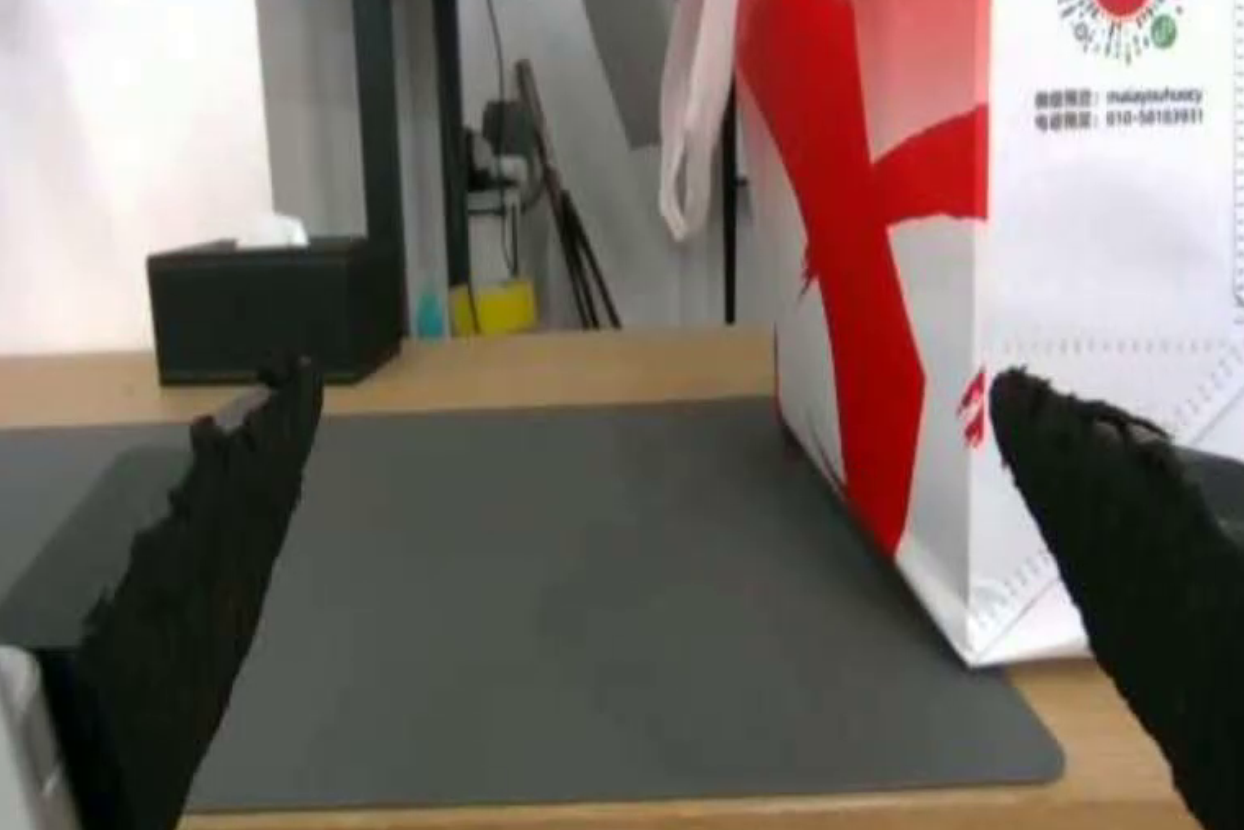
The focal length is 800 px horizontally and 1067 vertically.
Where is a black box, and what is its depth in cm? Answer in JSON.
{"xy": [239, 310], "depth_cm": 71.7}
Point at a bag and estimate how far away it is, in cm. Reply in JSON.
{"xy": [981, 4], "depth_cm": 28.1}
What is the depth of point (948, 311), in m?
0.296
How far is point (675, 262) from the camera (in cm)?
293.2
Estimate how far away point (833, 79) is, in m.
0.331
